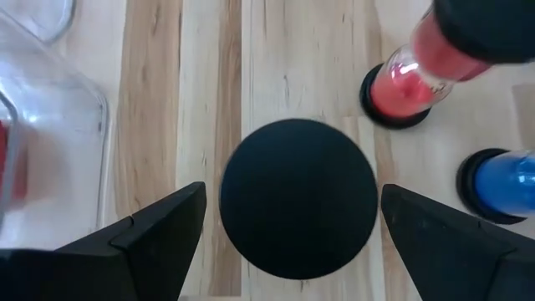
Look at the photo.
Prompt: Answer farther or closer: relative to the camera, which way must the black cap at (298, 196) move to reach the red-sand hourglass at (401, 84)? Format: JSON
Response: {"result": "farther"}

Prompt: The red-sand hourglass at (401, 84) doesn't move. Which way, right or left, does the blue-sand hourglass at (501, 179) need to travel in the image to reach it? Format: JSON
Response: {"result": "left"}

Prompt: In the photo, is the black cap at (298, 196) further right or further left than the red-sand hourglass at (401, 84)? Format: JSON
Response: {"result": "left"}

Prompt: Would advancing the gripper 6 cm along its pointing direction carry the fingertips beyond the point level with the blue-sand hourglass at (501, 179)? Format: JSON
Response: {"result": true}

